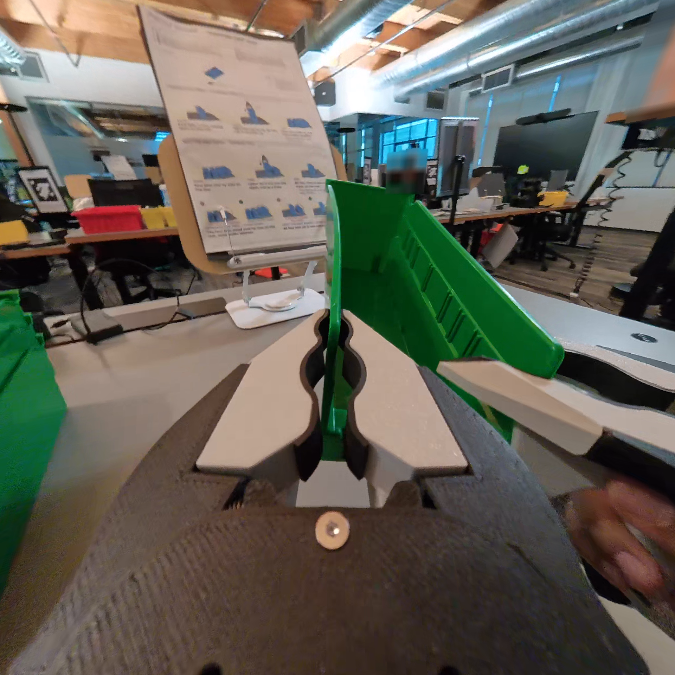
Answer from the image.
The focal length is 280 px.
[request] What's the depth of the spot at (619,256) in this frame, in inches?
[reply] 152.8in.
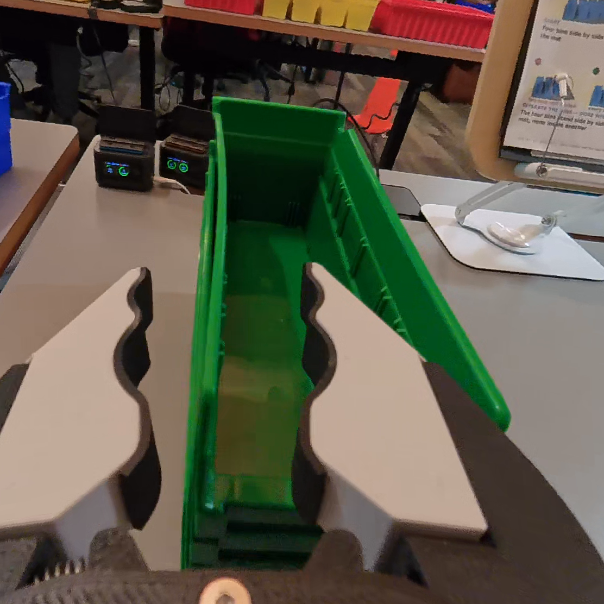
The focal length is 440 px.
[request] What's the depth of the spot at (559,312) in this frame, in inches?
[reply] 22.7in.
